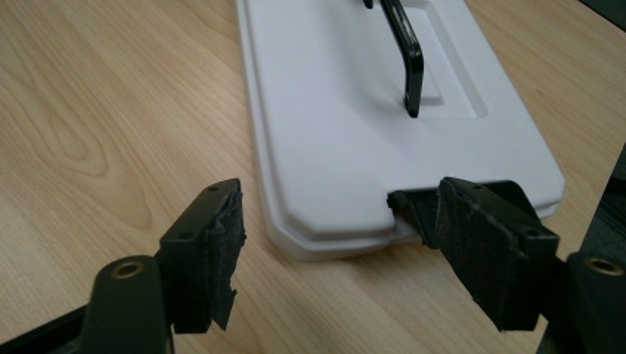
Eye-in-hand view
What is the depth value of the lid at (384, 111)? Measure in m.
It's 0.178 m away.
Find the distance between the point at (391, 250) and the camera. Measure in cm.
The point at (391, 250) sits about 17.3 cm away.
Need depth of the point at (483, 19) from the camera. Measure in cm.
The point at (483, 19) sits about 29.4 cm away.
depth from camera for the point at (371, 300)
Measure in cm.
About 15.9 cm from the camera.
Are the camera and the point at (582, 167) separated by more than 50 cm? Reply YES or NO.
NO.
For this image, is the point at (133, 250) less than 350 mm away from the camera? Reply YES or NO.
YES.
